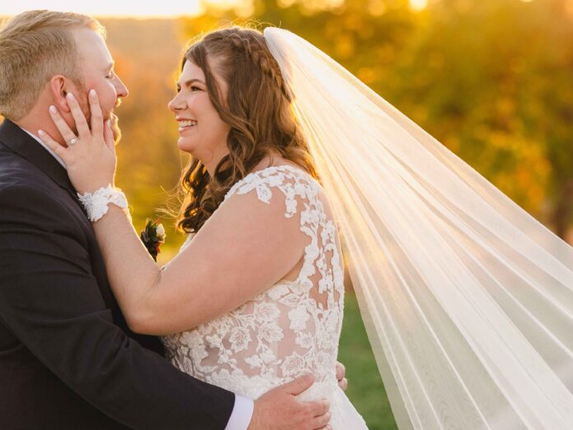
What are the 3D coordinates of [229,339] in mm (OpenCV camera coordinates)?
(-197, 431, 3038)

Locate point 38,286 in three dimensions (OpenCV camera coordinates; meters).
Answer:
(-0.73, 0.21, 2.54)

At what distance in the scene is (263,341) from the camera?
3035 mm

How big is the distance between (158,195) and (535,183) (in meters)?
10.0

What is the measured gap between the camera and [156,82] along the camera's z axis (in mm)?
56201

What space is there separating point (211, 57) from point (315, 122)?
1.54 ft

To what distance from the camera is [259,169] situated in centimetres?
318

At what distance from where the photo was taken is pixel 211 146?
3.37 meters

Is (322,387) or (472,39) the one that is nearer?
(322,387)

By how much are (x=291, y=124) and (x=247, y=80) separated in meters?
0.24

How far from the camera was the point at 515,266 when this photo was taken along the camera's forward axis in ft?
10.6

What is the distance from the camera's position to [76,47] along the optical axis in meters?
2.89

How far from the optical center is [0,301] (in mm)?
2576

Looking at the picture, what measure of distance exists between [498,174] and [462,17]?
10.7ft

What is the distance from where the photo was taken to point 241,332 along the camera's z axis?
120 inches

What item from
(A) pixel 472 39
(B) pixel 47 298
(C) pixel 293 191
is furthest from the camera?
(A) pixel 472 39

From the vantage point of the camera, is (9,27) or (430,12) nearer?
(9,27)

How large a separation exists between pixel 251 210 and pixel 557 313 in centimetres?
117

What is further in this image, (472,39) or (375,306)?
(472,39)

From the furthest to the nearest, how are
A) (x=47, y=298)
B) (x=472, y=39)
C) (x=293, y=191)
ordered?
(x=472, y=39), (x=293, y=191), (x=47, y=298)

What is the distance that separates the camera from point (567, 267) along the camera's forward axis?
319 centimetres

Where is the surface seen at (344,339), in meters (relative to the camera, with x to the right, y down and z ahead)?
(0.72, 1.56, 11.09)

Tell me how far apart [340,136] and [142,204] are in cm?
2144
